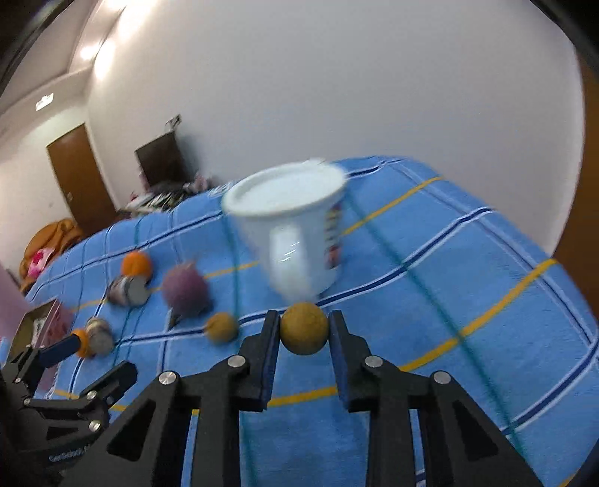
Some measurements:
- Quick check: is the white mug too wide for fingers that open to 10 centimetres? Return a boolean.
- False
- Measured from the small brown round fruit at (x=304, y=335), is the white mug up or down in the camera frame?
- Up.
